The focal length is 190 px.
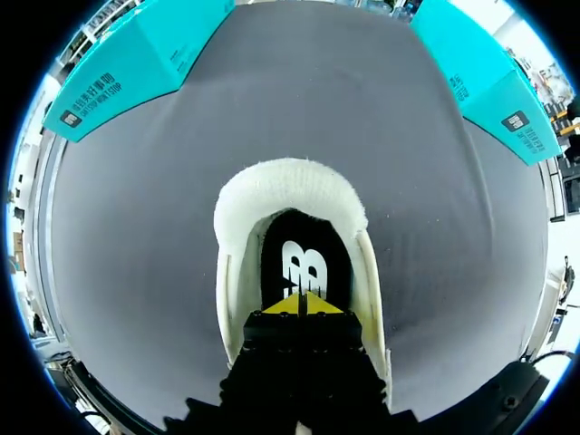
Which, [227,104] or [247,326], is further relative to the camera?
[227,104]

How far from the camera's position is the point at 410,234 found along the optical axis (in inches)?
6.50

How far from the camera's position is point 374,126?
16.9 cm

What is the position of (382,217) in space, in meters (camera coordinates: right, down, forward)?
(0.072, -0.006, 0.164)

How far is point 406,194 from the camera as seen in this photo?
167mm

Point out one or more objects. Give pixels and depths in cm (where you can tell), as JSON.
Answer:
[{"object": "black insole", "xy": [299, 249], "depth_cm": 11.7}, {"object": "padded heel collar", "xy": [290, 185]}]

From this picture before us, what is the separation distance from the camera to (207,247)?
0.153 meters

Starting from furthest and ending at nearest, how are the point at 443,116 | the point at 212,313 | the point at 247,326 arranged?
1. the point at 443,116
2. the point at 212,313
3. the point at 247,326

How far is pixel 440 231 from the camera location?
16.8 centimetres

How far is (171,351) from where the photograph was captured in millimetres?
143

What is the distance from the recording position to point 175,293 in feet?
0.487

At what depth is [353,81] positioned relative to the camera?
171 mm

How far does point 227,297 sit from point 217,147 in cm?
14.0

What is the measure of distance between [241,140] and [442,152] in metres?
0.226

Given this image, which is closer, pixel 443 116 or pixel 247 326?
pixel 247 326

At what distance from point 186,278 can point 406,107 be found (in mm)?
303

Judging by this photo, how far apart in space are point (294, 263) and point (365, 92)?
0.195 metres

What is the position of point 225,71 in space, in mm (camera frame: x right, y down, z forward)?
(-98, -187, 164)
